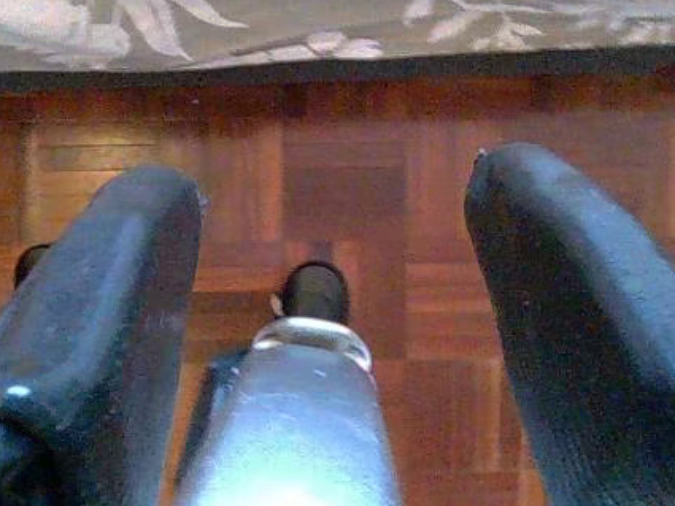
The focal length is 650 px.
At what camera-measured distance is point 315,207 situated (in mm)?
683

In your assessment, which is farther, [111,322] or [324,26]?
[324,26]

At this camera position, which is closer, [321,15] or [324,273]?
[321,15]

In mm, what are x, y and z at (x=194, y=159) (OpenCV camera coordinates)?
(-155, -100, 672)

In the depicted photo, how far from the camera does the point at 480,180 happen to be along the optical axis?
9.6 cm

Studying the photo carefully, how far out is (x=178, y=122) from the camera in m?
0.669

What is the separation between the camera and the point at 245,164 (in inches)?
26.60

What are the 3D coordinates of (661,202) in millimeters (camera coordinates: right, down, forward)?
(357, -56, 704)

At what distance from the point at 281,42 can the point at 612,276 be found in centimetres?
40.4

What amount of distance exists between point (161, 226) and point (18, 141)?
2.235ft

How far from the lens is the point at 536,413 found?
0.259 ft

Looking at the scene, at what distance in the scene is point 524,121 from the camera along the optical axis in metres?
0.687

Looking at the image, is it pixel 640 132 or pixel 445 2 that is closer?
pixel 445 2

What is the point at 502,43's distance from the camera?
0.468m

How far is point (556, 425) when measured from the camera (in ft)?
0.241

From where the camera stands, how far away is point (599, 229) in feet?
0.226

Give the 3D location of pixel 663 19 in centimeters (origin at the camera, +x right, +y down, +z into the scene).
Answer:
(22.0, -15.8, 43.3)

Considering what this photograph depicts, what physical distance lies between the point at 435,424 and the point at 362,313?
15.0 centimetres

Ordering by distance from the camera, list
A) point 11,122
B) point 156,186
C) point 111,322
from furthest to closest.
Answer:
point 11,122
point 156,186
point 111,322

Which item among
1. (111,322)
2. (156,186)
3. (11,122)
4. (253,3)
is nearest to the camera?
(111,322)

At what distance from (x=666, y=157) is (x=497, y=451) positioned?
0.375m

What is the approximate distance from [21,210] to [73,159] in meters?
0.080

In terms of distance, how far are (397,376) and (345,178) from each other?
0.741 feet
